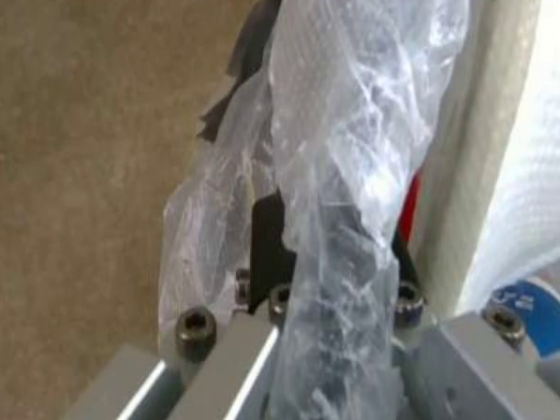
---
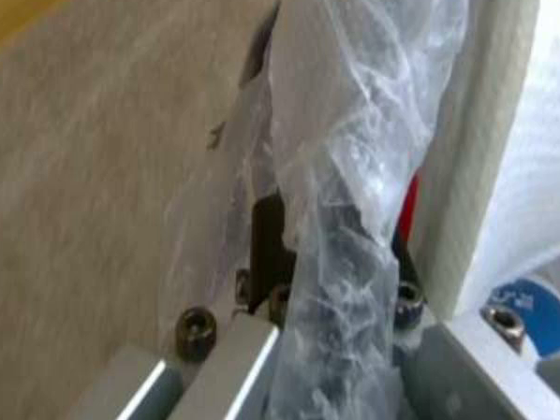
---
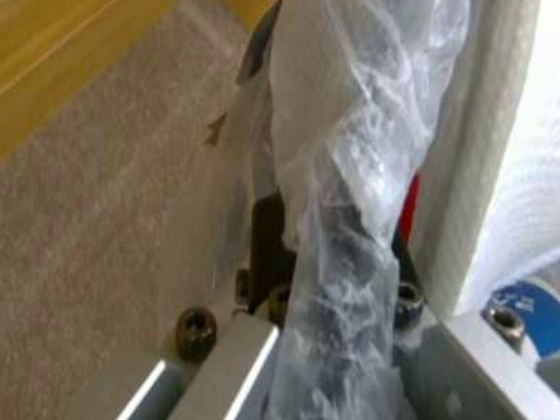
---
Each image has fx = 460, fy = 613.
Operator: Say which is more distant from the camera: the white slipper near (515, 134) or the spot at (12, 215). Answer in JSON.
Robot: {"result": "spot at (12, 215)"}
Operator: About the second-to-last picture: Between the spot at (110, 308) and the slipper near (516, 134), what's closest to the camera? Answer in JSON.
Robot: {"result": "slipper near (516, 134)"}
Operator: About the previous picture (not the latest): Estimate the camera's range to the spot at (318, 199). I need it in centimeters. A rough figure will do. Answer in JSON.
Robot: {"result_cm": 10}
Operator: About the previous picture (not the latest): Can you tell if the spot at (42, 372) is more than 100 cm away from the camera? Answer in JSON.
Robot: {"result": false}
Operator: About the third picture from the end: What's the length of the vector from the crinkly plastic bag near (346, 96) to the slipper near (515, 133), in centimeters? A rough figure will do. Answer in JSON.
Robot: {"result_cm": 4}
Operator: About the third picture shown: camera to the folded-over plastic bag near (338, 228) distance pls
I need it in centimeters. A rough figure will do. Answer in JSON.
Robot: {"result_cm": 10}
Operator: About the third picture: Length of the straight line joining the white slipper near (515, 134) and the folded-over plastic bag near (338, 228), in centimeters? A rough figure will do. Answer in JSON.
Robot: {"result_cm": 5}
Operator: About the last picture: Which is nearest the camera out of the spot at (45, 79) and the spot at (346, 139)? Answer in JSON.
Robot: {"result": "spot at (346, 139)"}
